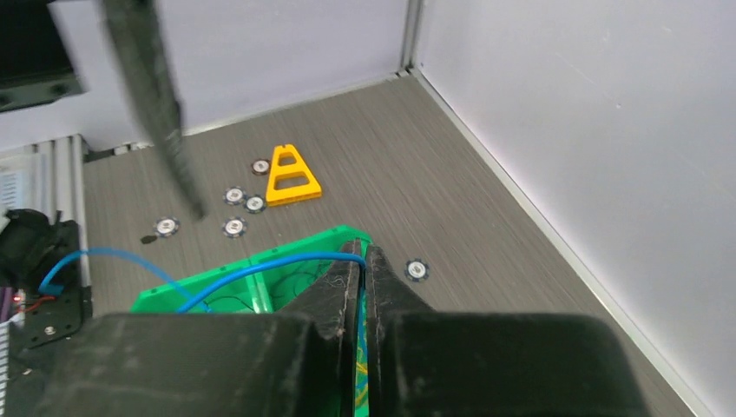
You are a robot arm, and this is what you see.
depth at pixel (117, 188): 66.3 centimeters.
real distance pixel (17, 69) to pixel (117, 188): 58.9 centimeters.
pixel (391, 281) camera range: 10.3 centimeters.
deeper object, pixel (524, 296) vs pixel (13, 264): Pixel (524, 296).
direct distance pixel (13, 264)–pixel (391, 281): 57.1 centimeters.
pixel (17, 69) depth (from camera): 15.7 centimeters.
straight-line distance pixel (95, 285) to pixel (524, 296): 65.9 centimeters.
